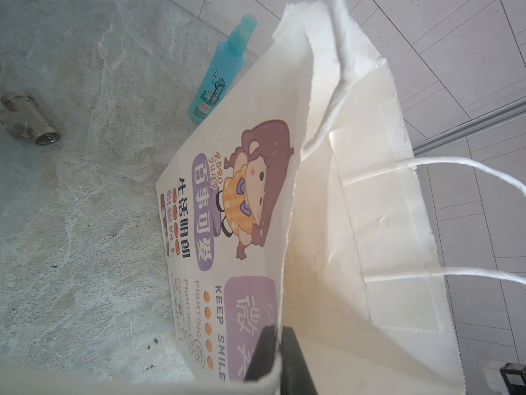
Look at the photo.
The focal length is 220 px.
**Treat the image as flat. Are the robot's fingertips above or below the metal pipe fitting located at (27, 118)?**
below

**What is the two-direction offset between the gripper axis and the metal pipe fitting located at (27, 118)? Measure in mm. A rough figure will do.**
255 millimetres to the left, then 65 millimetres up

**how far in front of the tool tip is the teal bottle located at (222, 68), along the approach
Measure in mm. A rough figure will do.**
about 248 millimetres

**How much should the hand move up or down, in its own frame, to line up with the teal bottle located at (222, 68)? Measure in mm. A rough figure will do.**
110 millimetres up

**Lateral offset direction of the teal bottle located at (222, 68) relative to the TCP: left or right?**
left

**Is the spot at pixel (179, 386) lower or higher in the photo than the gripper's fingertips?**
lower

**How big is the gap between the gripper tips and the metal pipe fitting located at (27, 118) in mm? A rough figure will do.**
about 322 millimetres

